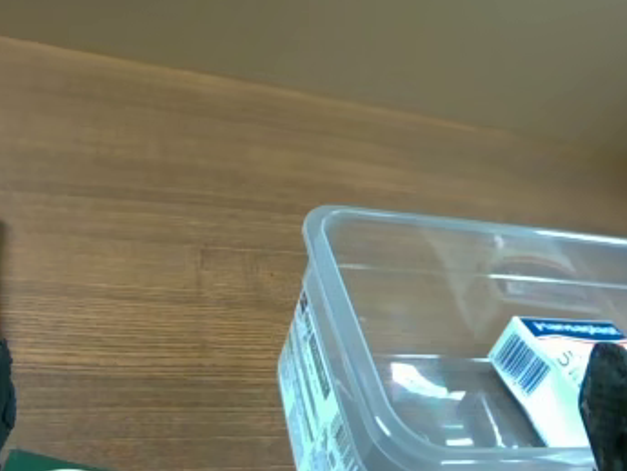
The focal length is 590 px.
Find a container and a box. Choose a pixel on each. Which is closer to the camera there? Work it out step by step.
Container: pixel (318, 326), depth ≈ 23.5 cm
Box: pixel (546, 362), depth ≈ 31.7 cm
Comparison: 23.5 < 31.7
Closer: container
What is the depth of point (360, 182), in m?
0.520
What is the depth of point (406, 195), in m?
0.524
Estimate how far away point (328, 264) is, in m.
0.242
